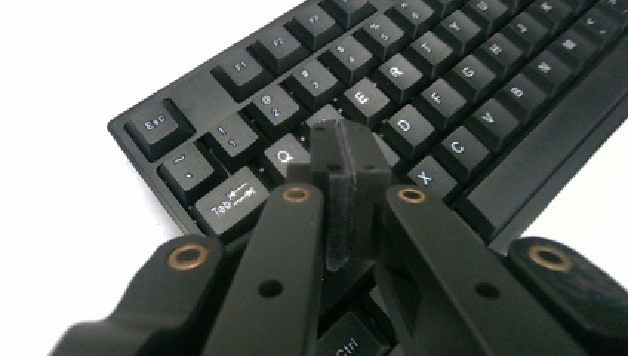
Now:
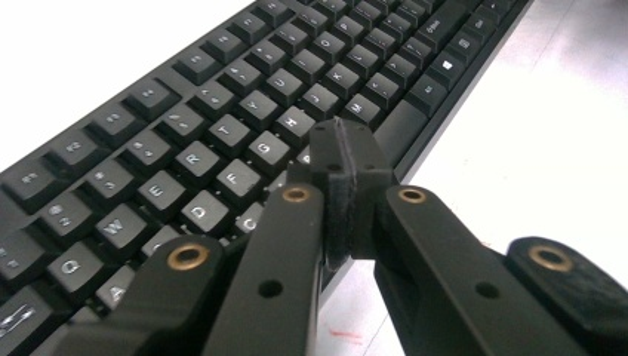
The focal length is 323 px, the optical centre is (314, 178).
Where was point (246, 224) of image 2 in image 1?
[454, 146]
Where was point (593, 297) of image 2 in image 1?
on the gripper
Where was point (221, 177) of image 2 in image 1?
[427, 94]
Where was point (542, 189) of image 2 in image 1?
out of view
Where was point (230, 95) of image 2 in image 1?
[431, 12]
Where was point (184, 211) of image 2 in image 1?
[391, 121]
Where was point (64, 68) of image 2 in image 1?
out of view
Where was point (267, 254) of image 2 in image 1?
on the gripper
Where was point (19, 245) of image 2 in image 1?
[237, 127]
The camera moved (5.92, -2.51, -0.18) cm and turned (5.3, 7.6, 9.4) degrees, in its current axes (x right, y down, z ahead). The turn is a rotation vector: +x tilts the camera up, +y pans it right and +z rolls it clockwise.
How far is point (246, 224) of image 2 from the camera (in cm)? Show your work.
In image 1: (454, 146)
Lens distortion: small
With the camera's turn undone = (454, 146) rotated by (-5.3, -7.6, -9.4) degrees = (401, 159)
Parallax in x = 401 - 246 = 155 px
Pixels from centre = 401 - 314 = 87 px
Depth = (focal length × move right - pixels from centre × move ahead) / parallax = (323 × 5.92 - 87 × (-0.18)) / 155 = (1912.16 - (-15.66)) / 155 = 1927.82 / 155 = 12.4 cm
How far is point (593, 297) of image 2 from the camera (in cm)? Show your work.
In image 1: it moves with the camera, so can't triangulate
Depth ≈ 5.4 cm
